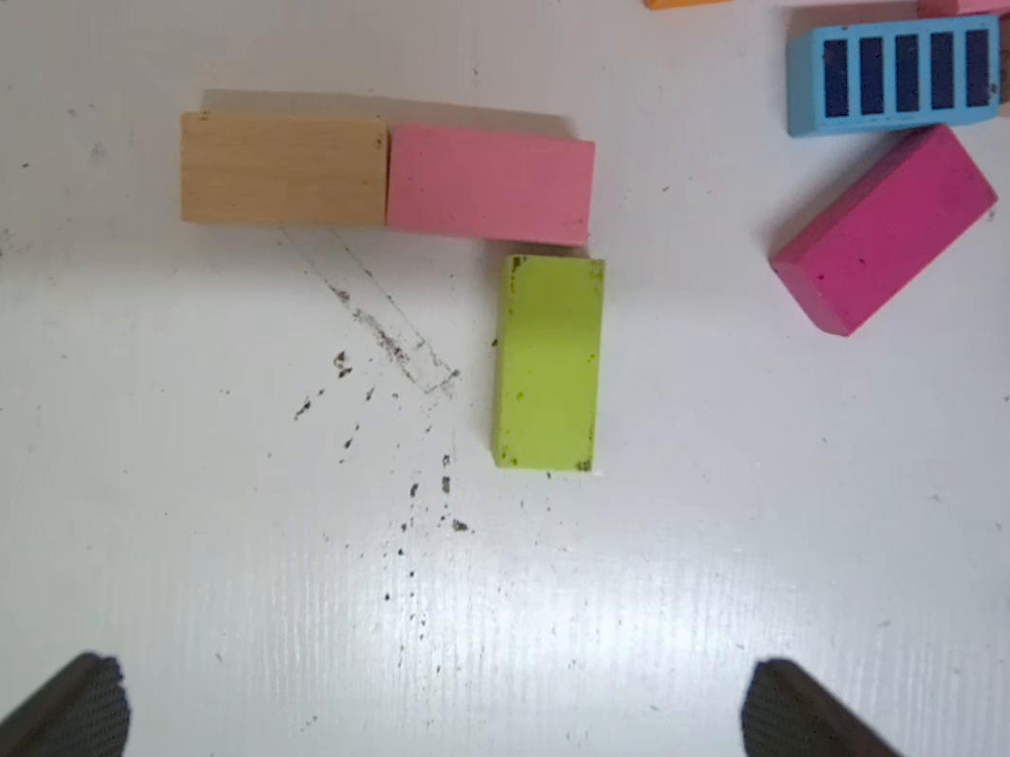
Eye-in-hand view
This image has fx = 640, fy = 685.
(1) What's the grasp width for the lime green block located at <550, 363>?
Solution: 3.1cm
(2) Estimate the distance that separates the light pink block located at <489, 184> and the plain wood block located at <284, 170>.
Solution: 5.9cm
